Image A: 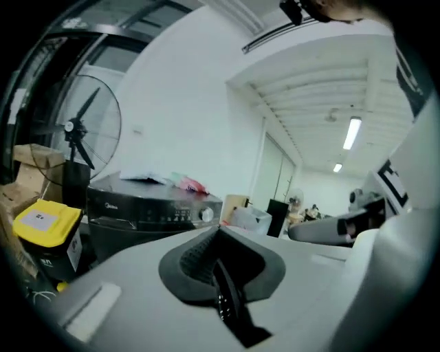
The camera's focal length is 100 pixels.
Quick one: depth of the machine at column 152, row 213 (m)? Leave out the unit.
0.32
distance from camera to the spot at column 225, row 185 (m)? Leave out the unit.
1.55
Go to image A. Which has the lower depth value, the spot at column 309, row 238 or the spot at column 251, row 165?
spot at column 309, row 238
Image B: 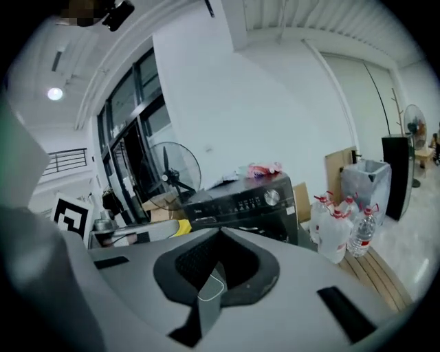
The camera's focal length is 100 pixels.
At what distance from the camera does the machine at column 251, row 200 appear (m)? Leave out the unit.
0.44
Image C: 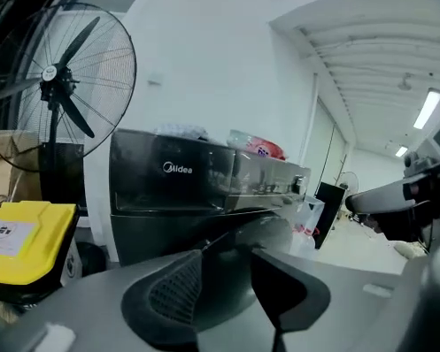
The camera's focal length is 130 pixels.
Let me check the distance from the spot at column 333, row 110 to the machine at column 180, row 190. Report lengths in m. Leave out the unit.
3.71
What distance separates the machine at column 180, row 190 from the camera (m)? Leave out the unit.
0.22
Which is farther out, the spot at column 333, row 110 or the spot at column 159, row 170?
spot at column 333, row 110
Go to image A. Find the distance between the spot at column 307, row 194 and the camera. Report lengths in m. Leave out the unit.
3.90
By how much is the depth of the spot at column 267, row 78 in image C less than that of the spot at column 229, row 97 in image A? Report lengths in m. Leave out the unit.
0.23
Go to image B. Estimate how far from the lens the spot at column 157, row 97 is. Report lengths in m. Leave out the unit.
1.44
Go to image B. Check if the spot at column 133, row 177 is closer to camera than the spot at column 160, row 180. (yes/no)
no
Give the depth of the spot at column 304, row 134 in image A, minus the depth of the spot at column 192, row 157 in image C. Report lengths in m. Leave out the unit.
2.14
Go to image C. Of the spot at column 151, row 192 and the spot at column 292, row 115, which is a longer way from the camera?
spot at column 292, row 115
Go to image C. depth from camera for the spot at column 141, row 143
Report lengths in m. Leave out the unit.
0.18
